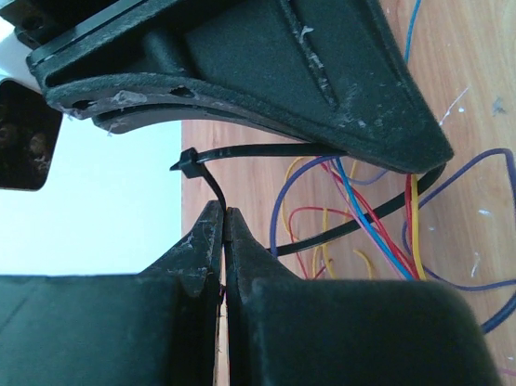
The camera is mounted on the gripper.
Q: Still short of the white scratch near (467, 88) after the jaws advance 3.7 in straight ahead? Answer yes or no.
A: no
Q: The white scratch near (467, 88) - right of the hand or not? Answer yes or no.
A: yes
